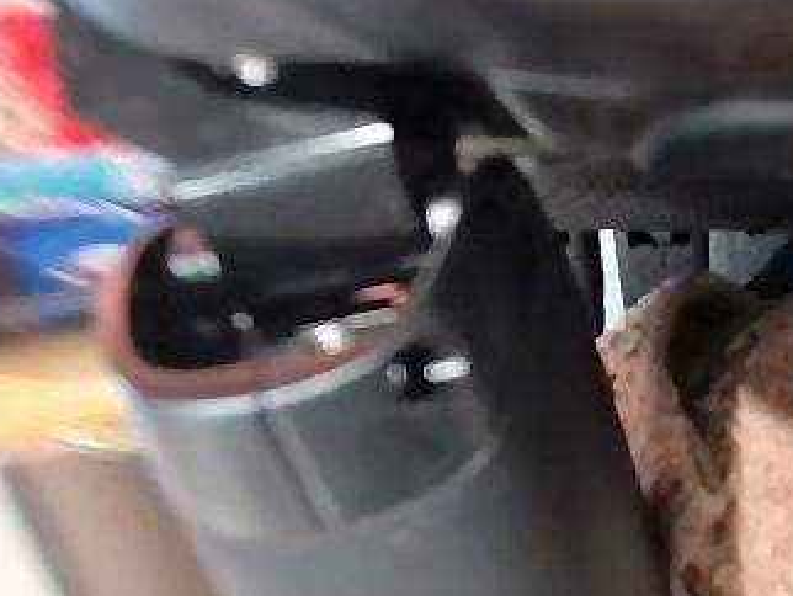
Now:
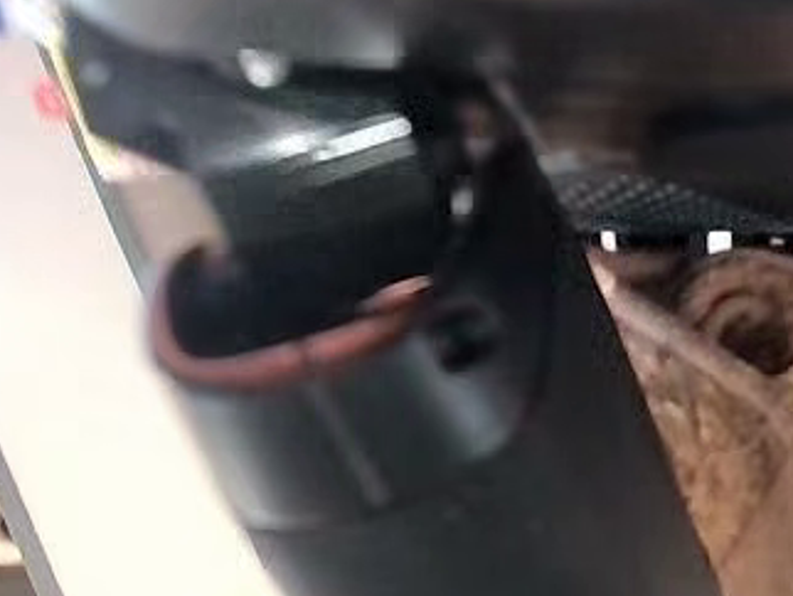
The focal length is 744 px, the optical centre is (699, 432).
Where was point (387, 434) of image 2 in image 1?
on the gripper
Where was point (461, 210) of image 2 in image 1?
on the gripper
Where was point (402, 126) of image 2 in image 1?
moved
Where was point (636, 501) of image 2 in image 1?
on the gripper
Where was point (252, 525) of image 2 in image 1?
on the gripper
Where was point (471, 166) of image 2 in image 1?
on the gripper
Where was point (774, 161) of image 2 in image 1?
on the gripper
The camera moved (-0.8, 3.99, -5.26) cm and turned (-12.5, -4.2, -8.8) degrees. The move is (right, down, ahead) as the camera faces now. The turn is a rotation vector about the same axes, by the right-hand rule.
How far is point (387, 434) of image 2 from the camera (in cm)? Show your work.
Same point in image 1: it moves with the camera, so can't triangulate
Depth by eye: about 5.1 cm
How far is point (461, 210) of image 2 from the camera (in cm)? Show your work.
Same point in image 1: it moves with the camera, so can't triangulate
Depth by eye: about 5.3 cm
